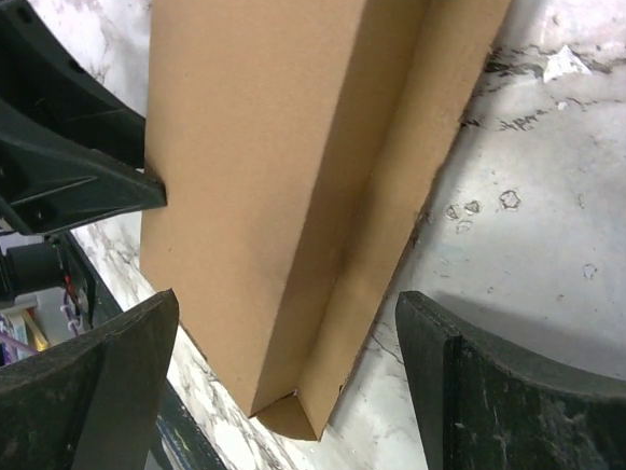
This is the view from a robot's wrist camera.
From the look of it, point (278, 385) is 0.20 m from the camera.
The camera is separated from the box near (272, 147) by 0.15 m.
The marble worktop near (541, 179) is at a depth of 0.12 m.
Straight-line distance, the marble worktop near (541, 179) to point (122, 24): 0.30 m.
Point (0, 31) is at a depth of 0.22 m.
When point (122, 24) and point (514, 292) are compared by distance to the camera, the closer is point (514, 292).
Depth-wise, of point (514, 39) and point (228, 424), the nearer is point (514, 39).
As the crow flies, the box near (272, 147) to point (278, 385) is 0.11 m.
